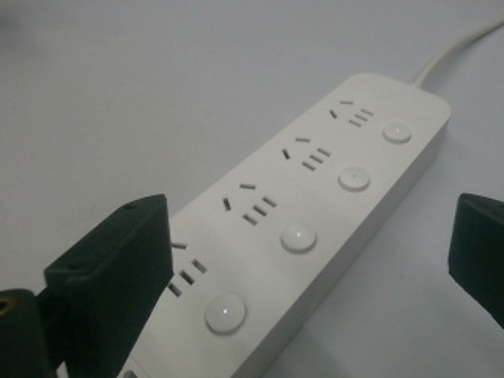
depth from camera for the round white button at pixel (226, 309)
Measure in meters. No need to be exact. Close to 0.12 m.
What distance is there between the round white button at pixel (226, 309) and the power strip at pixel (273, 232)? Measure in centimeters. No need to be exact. Close to 4 cm.
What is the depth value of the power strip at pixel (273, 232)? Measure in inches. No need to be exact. I'd say 6 in.
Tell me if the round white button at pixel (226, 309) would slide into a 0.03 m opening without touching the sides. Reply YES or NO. YES
